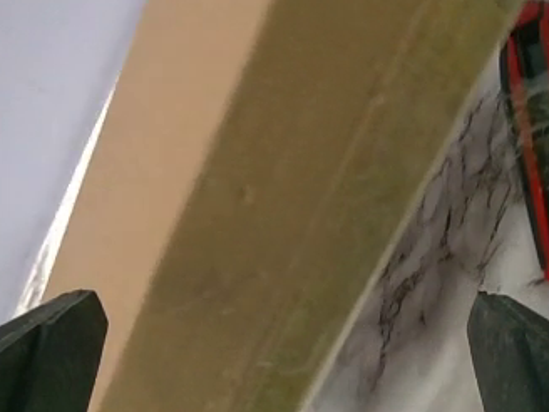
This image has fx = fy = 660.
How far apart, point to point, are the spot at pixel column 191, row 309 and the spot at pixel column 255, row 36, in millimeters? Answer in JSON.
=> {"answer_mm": 77}
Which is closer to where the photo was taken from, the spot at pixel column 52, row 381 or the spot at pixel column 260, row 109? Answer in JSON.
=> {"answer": "spot at pixel column 52, row 381"}
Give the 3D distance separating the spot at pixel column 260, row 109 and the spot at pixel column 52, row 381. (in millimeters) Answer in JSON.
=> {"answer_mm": 78}
